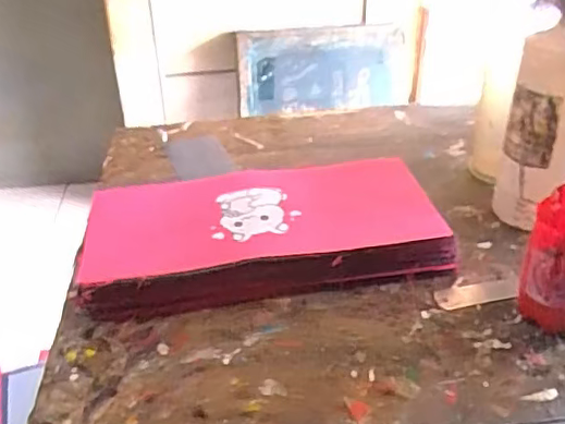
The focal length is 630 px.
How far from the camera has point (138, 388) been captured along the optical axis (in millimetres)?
516

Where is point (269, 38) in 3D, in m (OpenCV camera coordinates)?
(-0.032, -0.423, 1.527)

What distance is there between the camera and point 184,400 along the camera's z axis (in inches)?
19.98

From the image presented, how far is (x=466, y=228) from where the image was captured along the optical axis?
0.69 meters

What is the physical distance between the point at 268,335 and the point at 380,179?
0.753ft

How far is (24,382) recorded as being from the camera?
1.35m

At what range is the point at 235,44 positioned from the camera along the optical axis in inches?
58.96

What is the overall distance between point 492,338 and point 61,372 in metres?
0.38

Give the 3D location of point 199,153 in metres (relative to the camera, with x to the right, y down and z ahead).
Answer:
(-0.115, -0.082, 0.870)

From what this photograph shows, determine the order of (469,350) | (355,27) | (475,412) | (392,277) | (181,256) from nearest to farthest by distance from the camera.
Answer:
1. (475,412)
2. (469,350)
3. (392,277)
4. (181,256)
5. (355,27)

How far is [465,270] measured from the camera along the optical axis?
2.032ft

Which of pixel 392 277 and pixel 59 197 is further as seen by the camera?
pixel 59 197

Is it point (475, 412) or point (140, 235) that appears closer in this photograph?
point (475, 412)

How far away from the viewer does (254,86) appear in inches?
64.78

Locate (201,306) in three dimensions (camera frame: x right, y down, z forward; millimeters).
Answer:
(-76, 89, 587)

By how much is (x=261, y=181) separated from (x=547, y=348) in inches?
13.13

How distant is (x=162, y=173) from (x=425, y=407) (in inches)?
18.72

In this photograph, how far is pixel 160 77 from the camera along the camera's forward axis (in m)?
1.84

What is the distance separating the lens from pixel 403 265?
1.988ft

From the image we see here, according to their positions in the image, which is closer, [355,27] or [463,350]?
[463,350]

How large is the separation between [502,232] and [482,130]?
0.21 meters

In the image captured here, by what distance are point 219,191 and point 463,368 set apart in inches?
12.53

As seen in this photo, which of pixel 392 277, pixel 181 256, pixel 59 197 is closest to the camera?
pixel 392 277
